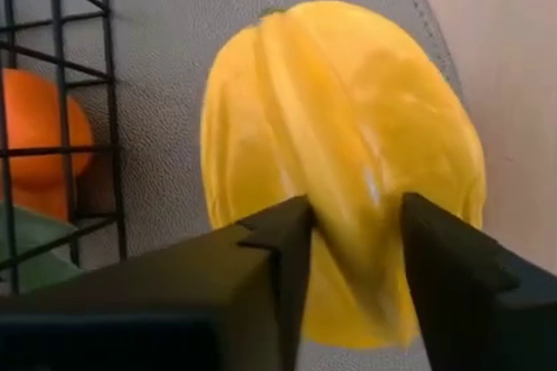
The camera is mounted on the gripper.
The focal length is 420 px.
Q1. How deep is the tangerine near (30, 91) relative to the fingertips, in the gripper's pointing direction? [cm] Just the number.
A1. 5.0

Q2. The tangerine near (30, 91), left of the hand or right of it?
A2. left

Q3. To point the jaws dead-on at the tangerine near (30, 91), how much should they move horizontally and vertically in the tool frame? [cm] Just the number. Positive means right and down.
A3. (-11.1, -2.2)

